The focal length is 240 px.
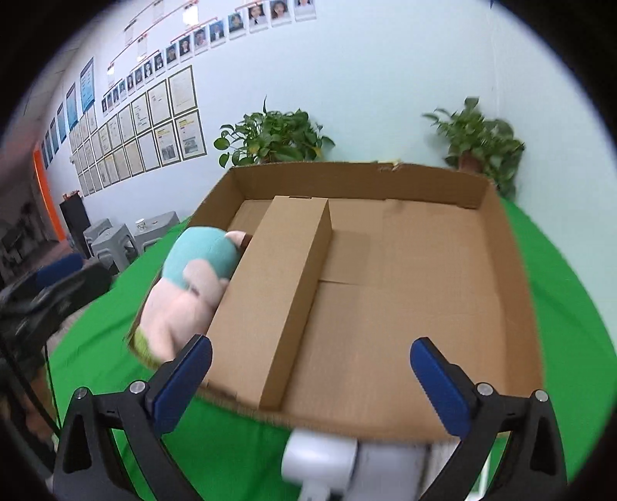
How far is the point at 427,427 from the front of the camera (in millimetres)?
177

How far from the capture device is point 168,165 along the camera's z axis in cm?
138.7

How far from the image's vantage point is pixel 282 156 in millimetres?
902

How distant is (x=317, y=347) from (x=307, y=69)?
121.6 cm

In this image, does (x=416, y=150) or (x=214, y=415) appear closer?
(x=214, y=415)

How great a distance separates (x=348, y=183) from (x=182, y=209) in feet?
5.36

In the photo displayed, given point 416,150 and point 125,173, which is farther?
point 125,173

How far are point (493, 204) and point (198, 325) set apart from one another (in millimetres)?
435

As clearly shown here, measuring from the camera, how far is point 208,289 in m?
0.24

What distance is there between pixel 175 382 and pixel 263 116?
1.24 m

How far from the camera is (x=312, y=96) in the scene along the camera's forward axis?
3.098 ft

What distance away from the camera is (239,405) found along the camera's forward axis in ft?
0.57

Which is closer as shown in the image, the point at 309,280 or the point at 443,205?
the point at 309,280

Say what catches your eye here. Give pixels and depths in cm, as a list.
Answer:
- shallow cardboard box (501, 293): 24.0 cm

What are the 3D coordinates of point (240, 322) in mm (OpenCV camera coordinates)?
(-70, 55, 229)

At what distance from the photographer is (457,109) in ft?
2.52

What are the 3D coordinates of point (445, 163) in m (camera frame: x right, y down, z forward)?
(0.678, -0.526, 0.964)

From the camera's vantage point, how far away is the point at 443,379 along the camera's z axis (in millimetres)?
73
